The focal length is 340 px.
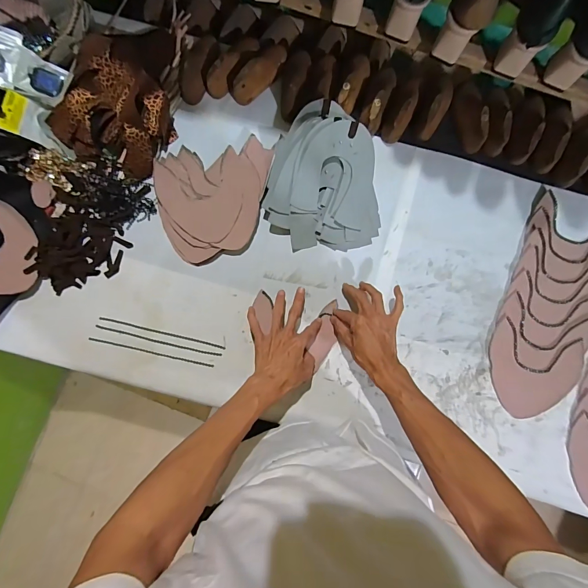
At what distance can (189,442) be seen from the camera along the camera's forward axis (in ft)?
1.26

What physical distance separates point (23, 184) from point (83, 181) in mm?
115

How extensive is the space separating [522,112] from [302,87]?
1.374 ft

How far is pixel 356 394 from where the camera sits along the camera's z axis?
0.62 meters

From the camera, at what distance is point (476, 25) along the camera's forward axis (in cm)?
48.7

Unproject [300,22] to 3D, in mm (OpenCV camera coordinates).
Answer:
(15, -608, 759)

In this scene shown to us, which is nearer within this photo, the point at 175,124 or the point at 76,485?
the point at 175,124

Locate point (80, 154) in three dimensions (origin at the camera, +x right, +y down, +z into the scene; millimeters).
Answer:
(-396, -259, 628)

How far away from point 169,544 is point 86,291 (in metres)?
0.48

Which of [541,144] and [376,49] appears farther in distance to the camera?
[376,49]

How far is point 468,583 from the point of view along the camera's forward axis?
0.735 ft

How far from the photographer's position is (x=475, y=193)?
0.65m

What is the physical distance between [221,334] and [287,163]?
334 millimetres

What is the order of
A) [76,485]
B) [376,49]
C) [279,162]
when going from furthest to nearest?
[76,485]
[376,49]
[279,162]

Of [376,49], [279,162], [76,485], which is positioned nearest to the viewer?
[279,162]

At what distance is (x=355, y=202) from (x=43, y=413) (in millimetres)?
1466

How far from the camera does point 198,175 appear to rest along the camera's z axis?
639mm

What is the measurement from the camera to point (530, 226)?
64.6 centimetres

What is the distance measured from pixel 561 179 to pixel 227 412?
721 mm

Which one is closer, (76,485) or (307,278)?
(307,278)

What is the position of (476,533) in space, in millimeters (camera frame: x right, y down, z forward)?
(188, 247, 349)

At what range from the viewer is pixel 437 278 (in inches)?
25.35

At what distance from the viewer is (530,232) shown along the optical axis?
0.65 metres
